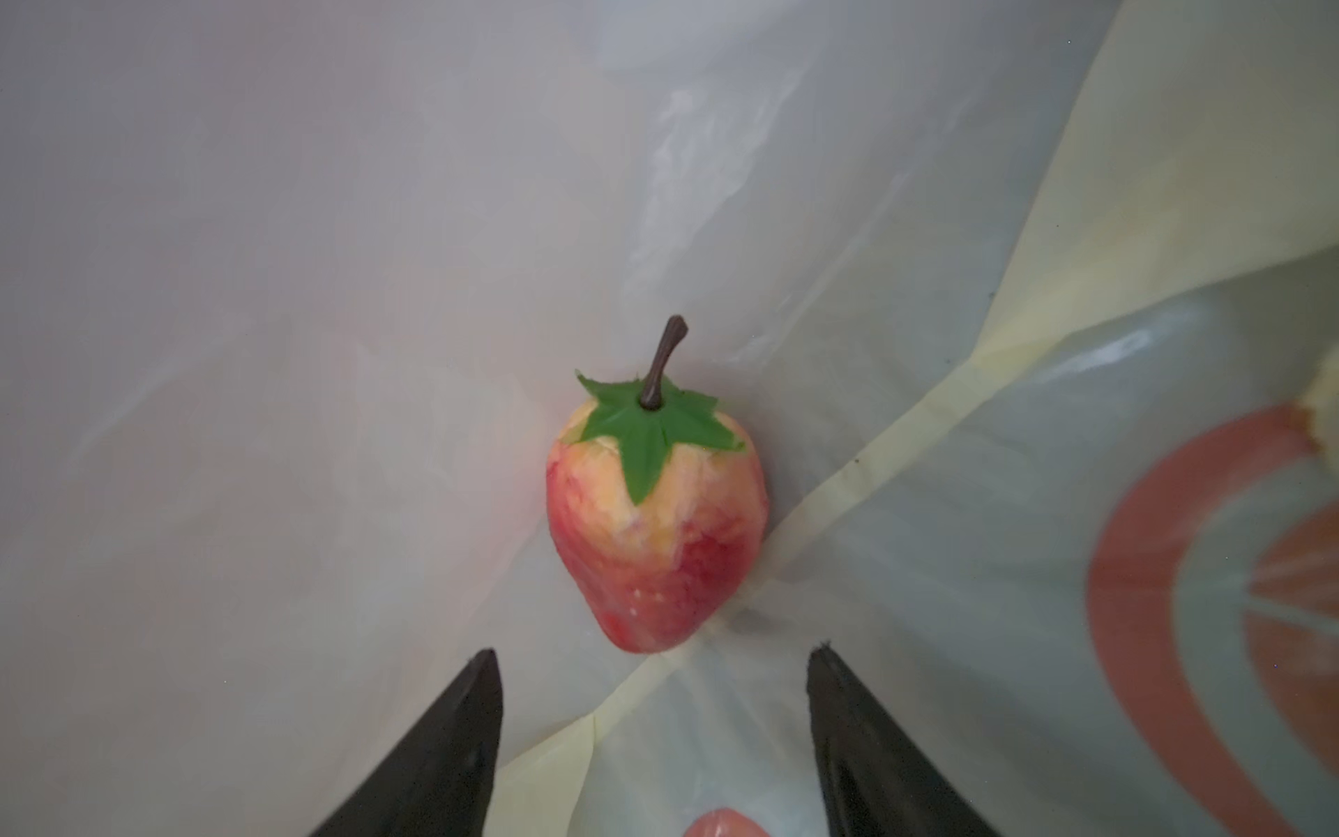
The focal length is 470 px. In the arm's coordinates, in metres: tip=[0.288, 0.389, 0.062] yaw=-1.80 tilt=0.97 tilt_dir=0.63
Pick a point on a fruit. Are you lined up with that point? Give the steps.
Fruit: pixel (657, 495)
Where the gripper would land if it went straight down: (769, 622)
Gap right in the image ≈ 0.011 m (as if seen from straight overhead; perspective puts the point's pixel left of the landing spot)
Gap up in the image ≈ 0.035 m
Image right, in the arm's axes = (cos(yaw), sin(yaw)) = (cos(-1.80), sin(-1.80)) = (-0.227, -0.974)
Image up, in the arm's axes = (-sin(yaw), cos(yaw)) = (0.974, -0.227)
Move = gap right × image right + gap up × image up = 0.011 × (-0.227, -0.974) + 0.035 × (0.974, -0.227) = (0.032, -0.019) m
New position = tip + move = (0.288, 0.389) + (0.032, -0.019) = (0.320, 0.370) m
Distance to move = √(0.032² + (-0.019)²) = 0.037 m
Lined up (within 0.02 m)? 0.037 ≥ 0.02, so no
